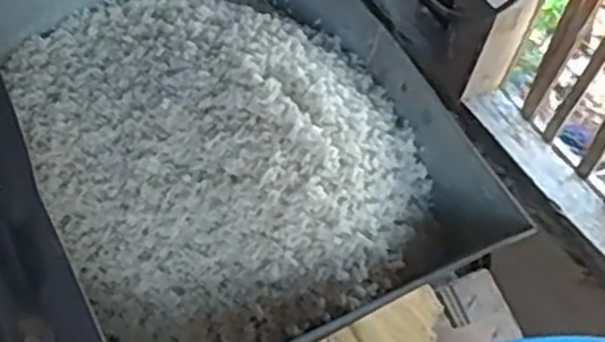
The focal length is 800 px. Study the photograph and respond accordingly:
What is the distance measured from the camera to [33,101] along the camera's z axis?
0.460 m

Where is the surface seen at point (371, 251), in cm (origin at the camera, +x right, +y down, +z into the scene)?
(3.5, 4.1, 42.2)

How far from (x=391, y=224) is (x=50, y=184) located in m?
0.188

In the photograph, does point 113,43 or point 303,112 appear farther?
point 113,43

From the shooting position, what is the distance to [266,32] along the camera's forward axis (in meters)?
0.480

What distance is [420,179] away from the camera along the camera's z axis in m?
0.460

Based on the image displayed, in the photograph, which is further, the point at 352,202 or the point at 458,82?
the point at 458,82

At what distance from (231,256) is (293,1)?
0.204 metres

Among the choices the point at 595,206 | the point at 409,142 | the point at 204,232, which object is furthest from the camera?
the point at 595,206

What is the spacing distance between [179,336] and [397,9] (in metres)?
1.180

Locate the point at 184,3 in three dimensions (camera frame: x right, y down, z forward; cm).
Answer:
(-7.5, -10.6, 50.3)

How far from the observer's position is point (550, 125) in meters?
1.361

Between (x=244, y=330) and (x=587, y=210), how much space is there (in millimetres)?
1002

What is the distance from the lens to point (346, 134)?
43.6 cm

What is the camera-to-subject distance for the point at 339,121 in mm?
438

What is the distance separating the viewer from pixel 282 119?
43.1cm

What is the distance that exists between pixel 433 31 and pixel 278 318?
1.147m

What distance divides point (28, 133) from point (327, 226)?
18.0cm

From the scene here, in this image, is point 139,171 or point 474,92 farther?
point 474,92

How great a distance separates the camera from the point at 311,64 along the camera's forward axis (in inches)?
18.28

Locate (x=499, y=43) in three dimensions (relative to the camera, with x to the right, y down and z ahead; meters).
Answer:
(0.310, -0.203, 1.318)

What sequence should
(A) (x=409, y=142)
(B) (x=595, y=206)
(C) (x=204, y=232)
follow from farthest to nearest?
1. (B) (x=595, y=206)
2. (A) (x=409, y=142)
3. (C) (x=204, y=232)

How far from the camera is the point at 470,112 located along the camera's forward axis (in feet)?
4.620
